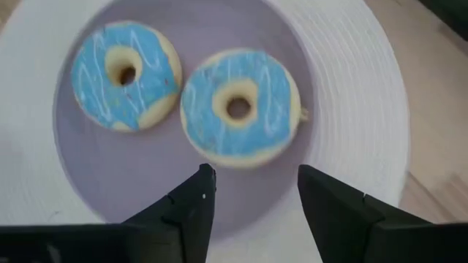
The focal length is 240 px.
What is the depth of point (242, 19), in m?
0.18
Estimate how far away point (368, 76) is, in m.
0.18
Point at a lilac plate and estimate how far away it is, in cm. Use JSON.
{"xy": [124, 168], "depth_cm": 19.4}
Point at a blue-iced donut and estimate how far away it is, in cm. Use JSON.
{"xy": [126, 69], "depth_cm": 17.5}
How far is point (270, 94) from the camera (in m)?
0.15
